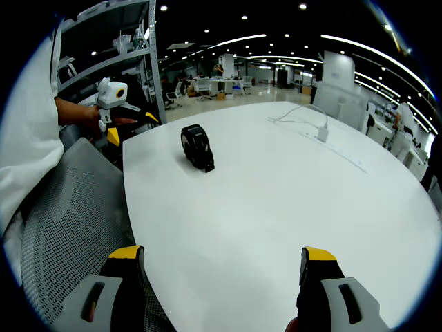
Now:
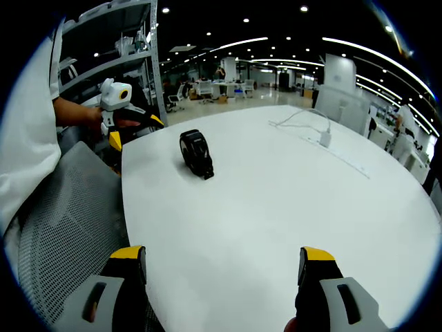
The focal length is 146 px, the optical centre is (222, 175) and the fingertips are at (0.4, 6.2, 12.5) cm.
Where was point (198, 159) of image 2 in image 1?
[199, 152]
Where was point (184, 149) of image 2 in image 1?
[185, 143]
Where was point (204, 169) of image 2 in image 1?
[205, 162]
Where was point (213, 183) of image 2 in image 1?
[214, 178]
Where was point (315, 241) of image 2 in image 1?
[316, 241]
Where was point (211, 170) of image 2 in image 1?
[212, 164]
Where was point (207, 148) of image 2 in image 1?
[208, 142]
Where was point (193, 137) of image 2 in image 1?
[194, 132]
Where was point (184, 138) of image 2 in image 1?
[186, 133]
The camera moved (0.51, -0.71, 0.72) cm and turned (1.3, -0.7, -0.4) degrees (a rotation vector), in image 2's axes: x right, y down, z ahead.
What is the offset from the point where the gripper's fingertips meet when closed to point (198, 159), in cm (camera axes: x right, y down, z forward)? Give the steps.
Match in image 1: (199, 152)
Lens distortion: small
Corrected for the turn = (199, 152) rotated by (-1.3, 0.7, 0.4) degrees = (201, 155)
Parallax in y = 155 - 159 = -4 px, too small to triangulate
Depth by eye ≈ 29.0 cm
Right of the camera = (x - centre x) * depth / focal length = (198 - 222) * 29.0 / 146 = -4.8 cm
Down from the camera = (y - centre y) * depth / focal length = (159 - 175) * 29.0 / 146 = -3.2 cm
From the fingertips = (right, down, depth) - fingertips = (-4.8, -3.2, 29.0) - (0.4, 6.2, 12.5) = (-5.2, -9.4, 16.5) cm
Between the fingers? no
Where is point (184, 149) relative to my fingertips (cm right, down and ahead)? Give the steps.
Match in image 1: (185, 143)
Lens distortion: small
Corrected for the turn = (185, 143) rotated by (-1.3, 0.7, 0.4) degrees = (187, 146)
Parallax in x = 187 - 184 = 3 px, too small to triangulate
Depth by eye ≈ 31.7 cm
Right of the camera ≈ -8.7 cm
Down from the camera ≈ -5.9 cm
From the fingertips = (right, down, depth) - fingertips = (-8.7, -5.9, 31.7) - (0.4, 6.2, 12.5) = (-9.1, -12.1, 19.2) cm
Between the fingers? no
